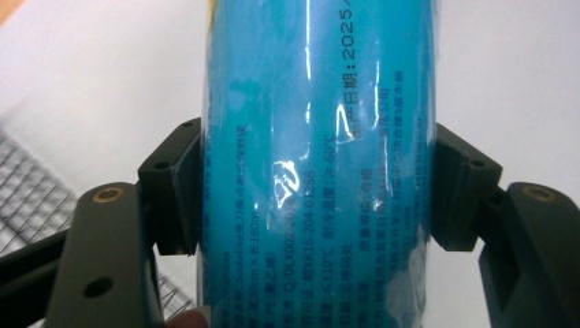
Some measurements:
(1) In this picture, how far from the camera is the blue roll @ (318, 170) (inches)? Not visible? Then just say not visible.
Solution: 2.7 inches.
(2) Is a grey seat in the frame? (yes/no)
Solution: No.
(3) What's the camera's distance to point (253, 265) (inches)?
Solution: 2.8 inches.
